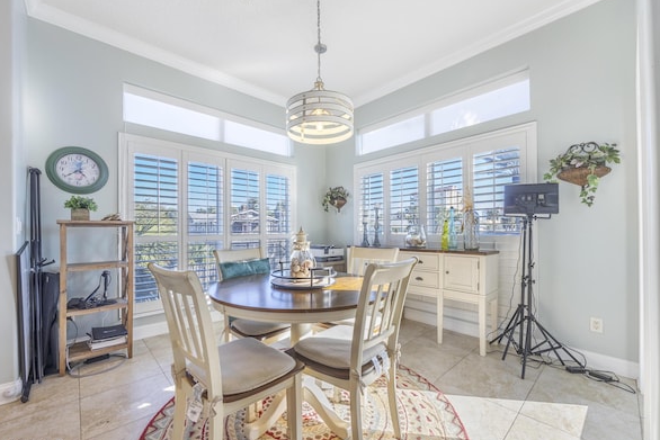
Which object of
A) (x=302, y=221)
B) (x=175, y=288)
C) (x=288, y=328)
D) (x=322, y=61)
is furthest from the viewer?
(x=302, y=221)

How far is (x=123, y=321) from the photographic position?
2.62m

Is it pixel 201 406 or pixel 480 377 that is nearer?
pixel 201 406

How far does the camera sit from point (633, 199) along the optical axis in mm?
2154

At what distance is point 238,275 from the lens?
2373 millimetres

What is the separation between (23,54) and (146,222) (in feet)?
5.26

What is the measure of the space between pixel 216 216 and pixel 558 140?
11.5 ft

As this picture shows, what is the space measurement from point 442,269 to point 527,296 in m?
0.73

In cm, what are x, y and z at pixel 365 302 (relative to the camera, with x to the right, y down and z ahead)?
(15, 36, 124)

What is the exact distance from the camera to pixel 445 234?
303 centimetres

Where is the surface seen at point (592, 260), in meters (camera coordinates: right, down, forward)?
(2.09, 0.33, 2.32)

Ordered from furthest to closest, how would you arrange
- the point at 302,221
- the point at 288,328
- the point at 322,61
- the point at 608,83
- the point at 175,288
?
the point at 302,221 → the point at 322,61 → the point at 608,83 → the point at 288,328 → the point at 175,288

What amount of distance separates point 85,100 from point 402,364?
3.72 m

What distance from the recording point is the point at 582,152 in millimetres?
2366

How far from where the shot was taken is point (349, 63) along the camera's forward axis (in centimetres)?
336

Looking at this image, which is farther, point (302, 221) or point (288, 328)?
point (302, 221)

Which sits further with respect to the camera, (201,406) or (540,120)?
(540,120)

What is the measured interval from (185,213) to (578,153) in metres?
3.75

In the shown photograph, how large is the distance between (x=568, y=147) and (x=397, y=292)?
7.04ft

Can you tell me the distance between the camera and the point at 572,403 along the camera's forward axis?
1831mm

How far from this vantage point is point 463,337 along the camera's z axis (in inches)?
117

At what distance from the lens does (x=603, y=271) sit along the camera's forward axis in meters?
2.27

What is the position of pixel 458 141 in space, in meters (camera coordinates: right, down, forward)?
(1.38, -0.84, 3.14)
